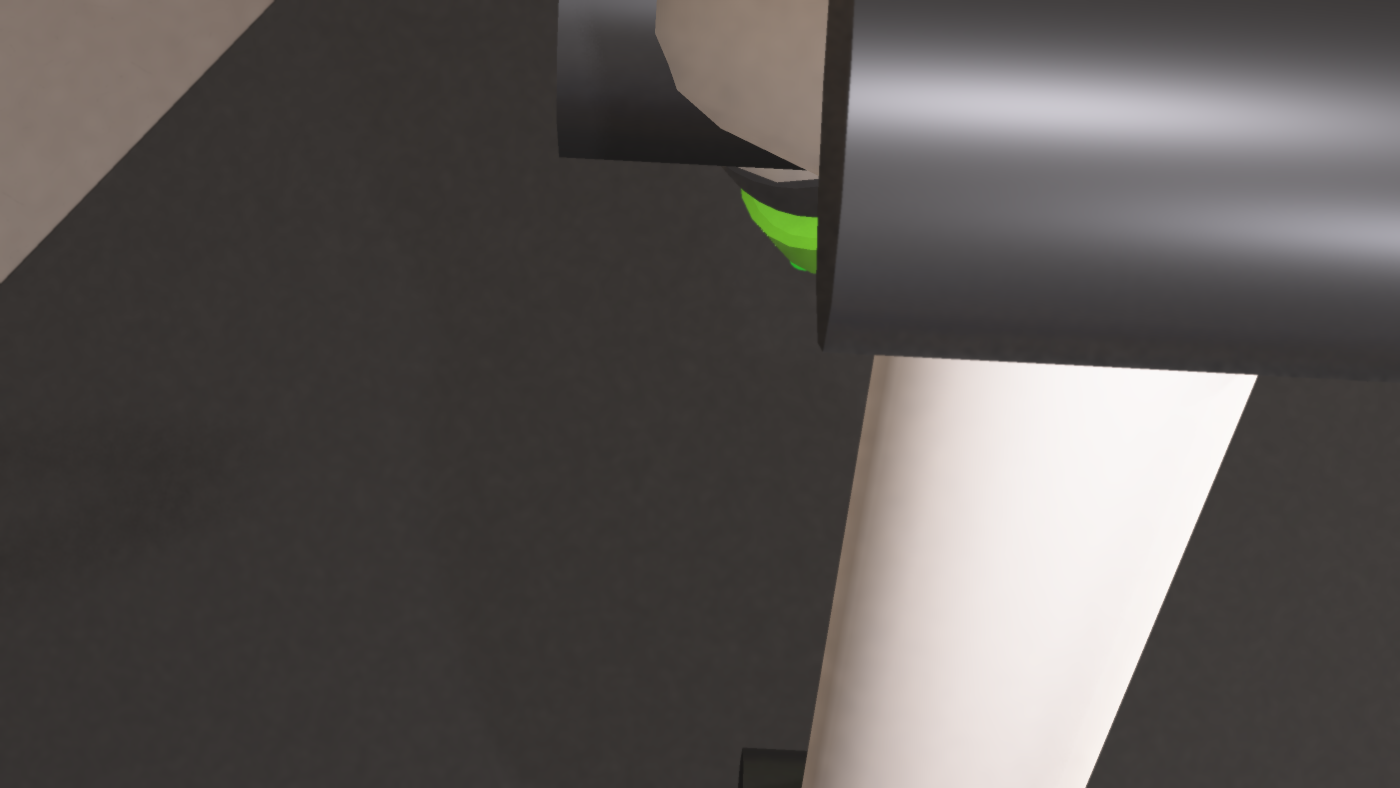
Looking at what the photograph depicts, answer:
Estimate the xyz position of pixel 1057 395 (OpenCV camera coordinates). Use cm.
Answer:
(6.1, 0.0, 45.3)

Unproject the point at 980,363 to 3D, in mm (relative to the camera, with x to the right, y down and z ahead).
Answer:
(49, -5, 457)

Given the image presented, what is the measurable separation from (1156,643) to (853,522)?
1.680ft

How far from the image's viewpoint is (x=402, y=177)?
116.7cm

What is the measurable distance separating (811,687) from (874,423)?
1.717 ft

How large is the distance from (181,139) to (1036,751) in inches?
27.04

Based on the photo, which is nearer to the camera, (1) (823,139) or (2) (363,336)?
(1) (823,139)

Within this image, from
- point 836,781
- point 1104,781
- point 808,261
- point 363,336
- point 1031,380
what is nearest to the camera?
point 1031,380

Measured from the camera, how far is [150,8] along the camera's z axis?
7.662 feet

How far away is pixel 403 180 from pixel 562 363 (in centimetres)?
12.1

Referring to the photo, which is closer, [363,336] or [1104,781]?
[1104,781]

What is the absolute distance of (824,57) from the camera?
49.6 centimetres

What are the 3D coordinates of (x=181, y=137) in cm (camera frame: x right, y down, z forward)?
(-23.1, -11.4, 117.6)

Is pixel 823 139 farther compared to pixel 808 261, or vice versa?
pixel 808 261

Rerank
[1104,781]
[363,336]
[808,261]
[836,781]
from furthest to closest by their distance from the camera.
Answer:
[363,336]
[1104,781]
[808,261]
[836,781]

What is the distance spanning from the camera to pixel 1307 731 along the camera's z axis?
3.381ft

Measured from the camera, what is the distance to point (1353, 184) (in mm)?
392

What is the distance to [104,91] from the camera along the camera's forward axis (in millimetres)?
2282

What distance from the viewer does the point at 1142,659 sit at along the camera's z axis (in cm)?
104.6

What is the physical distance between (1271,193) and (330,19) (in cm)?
87.4

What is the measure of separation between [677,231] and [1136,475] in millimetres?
688

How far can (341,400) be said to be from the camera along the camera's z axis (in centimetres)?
110.1

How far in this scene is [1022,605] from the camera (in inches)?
20.63
